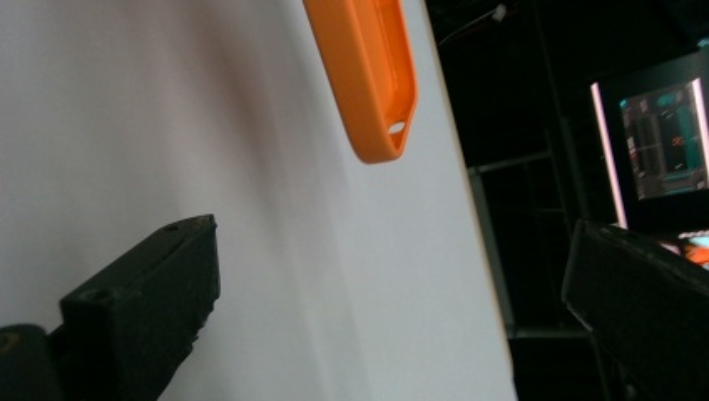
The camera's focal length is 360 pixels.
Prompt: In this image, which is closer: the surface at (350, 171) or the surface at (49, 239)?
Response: The surface at (49, 239)

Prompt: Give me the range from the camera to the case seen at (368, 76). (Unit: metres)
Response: 0.091 metres

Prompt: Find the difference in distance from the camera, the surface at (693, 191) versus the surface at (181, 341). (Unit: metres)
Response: 0.953 metres

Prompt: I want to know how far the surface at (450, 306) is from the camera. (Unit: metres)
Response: 0.309 metres

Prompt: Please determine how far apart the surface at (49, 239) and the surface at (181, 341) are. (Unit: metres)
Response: 0.052 metres

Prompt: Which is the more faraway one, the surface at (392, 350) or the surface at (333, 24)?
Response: The surface at (392, 350)

